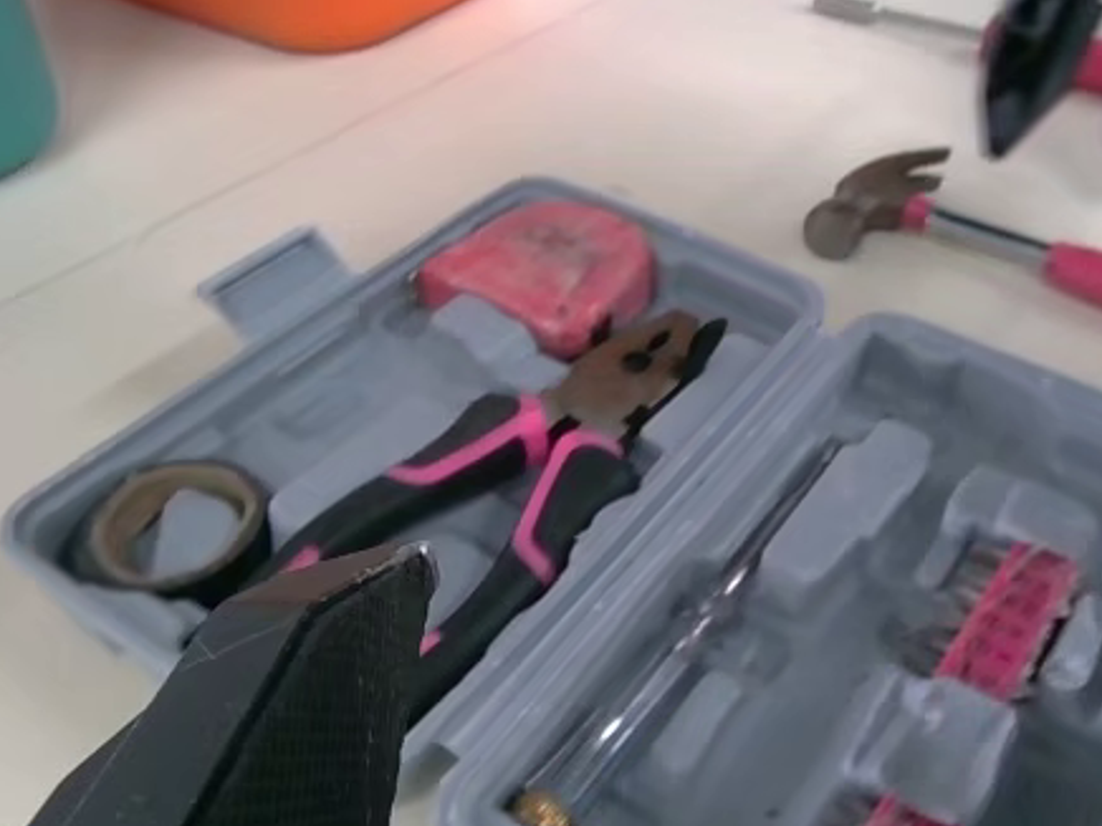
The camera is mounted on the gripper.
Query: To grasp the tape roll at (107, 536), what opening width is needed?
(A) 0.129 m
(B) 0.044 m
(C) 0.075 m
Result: (B) 0.044 m
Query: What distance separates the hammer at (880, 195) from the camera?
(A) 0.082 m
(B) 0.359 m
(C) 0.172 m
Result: (B) 0.359 m
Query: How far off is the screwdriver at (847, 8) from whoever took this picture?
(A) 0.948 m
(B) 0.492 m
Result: (B) 0.492 m
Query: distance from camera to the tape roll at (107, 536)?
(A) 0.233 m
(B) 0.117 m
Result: (A) 0.233 m
